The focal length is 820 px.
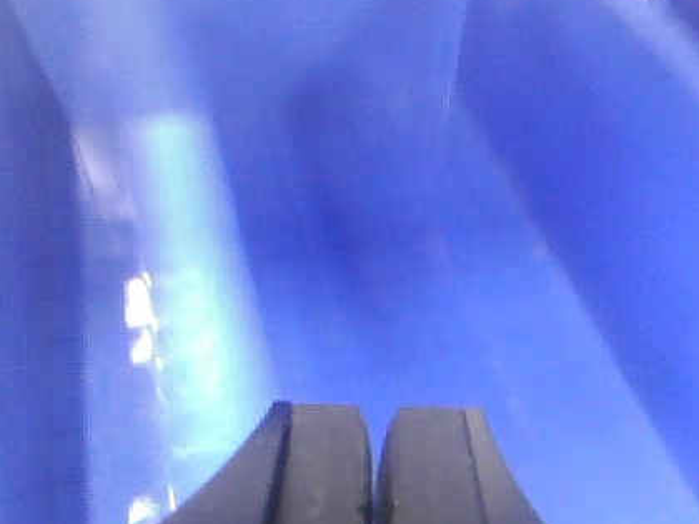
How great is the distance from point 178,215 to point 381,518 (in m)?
0.46

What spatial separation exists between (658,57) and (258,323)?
0.25m

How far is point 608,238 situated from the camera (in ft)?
1.48

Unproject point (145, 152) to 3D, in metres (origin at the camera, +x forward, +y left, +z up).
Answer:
(0.577, 0.142, 0.077)

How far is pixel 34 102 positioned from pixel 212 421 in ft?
0.81

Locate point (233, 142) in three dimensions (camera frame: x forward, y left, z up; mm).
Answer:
(591, 83, 86)

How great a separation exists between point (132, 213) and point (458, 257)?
0.21m

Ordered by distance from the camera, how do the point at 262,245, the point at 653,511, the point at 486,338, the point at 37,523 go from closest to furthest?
the point at 37,523 < the point at 653,511 < the point at 486,338 < the point at 262,245

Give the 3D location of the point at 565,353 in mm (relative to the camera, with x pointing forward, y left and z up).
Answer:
(466, -122, -52)

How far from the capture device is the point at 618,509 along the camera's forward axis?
0.40 m

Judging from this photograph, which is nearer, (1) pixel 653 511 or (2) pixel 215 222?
(1) pixel 653 511

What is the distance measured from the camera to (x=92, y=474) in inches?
15.95

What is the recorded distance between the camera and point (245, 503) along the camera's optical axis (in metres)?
0.09

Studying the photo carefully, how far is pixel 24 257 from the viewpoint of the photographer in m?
0.44

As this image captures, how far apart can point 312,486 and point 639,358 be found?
371 mm

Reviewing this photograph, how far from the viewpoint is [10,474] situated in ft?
1.12

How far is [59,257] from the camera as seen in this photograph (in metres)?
0.50

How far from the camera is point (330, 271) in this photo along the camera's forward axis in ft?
1.67

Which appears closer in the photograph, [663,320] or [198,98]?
[663,320]

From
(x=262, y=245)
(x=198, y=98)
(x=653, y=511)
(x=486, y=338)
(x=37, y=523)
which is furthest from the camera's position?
(x=198, y=98)

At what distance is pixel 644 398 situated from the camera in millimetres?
436

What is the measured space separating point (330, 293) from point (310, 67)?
0.621 feet

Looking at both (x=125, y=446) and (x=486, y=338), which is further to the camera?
(x=486, y=338)
